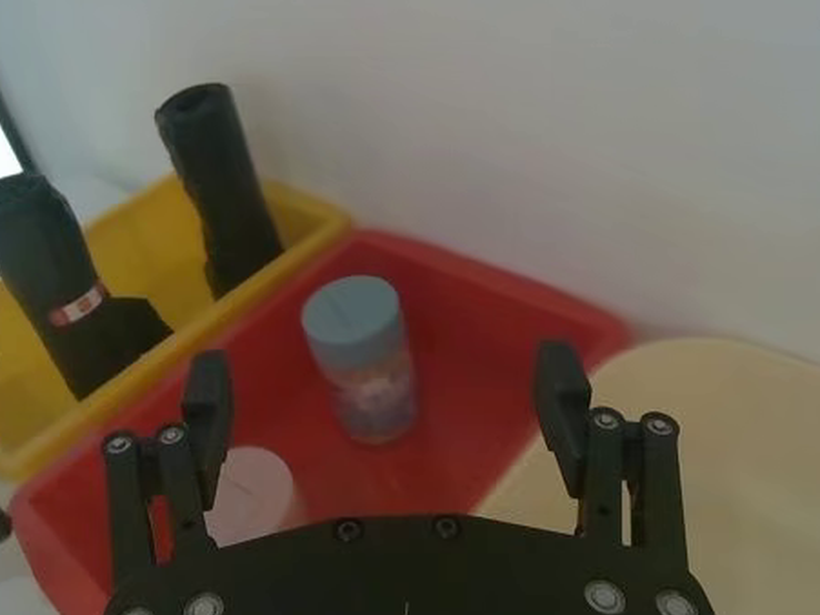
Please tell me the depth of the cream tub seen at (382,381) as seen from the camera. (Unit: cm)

35.5 cm

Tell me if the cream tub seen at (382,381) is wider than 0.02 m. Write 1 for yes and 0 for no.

1

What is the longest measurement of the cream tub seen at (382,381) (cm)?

9.0 cm

